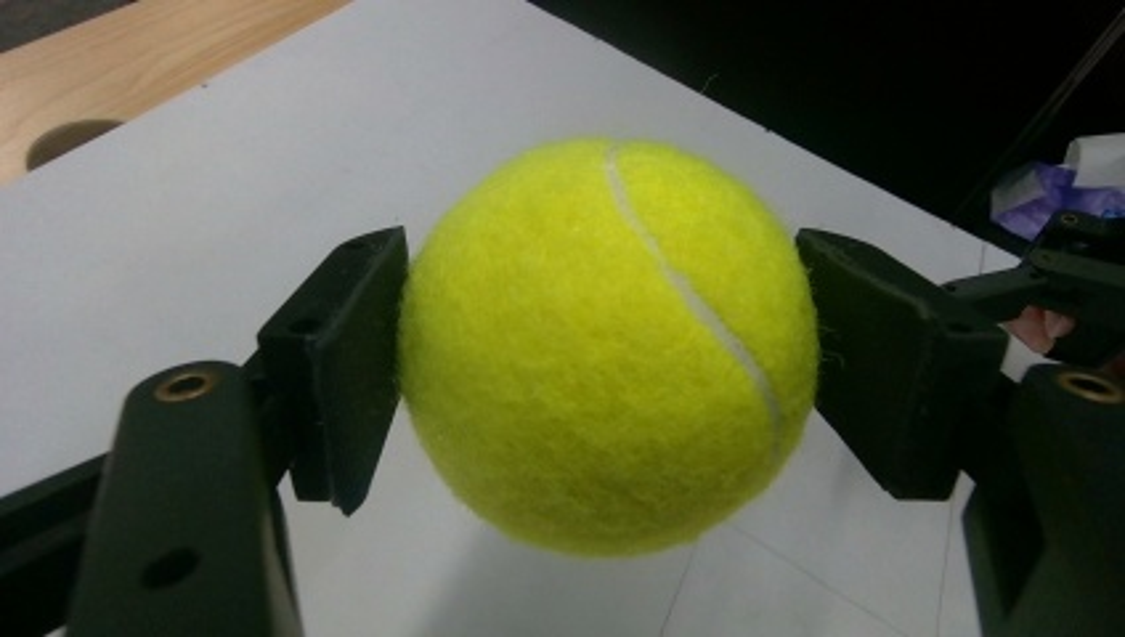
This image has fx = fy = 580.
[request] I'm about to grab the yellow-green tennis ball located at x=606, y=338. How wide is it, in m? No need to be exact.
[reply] 0.07 meters.
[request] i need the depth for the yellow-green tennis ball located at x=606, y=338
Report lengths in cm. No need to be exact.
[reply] 8 centimeters.
